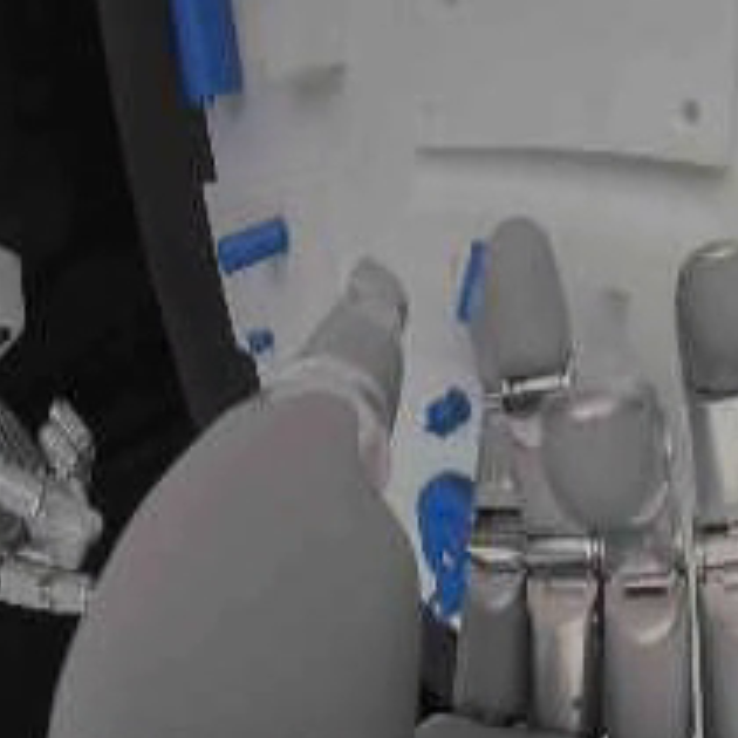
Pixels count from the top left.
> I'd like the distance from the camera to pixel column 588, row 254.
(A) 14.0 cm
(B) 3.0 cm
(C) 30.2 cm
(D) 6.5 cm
A
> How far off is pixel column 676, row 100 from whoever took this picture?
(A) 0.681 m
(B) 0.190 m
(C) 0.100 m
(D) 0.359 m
C
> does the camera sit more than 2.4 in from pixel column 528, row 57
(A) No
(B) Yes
B
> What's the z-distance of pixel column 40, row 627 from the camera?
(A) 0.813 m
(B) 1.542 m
A
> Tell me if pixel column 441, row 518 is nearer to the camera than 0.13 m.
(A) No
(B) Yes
A
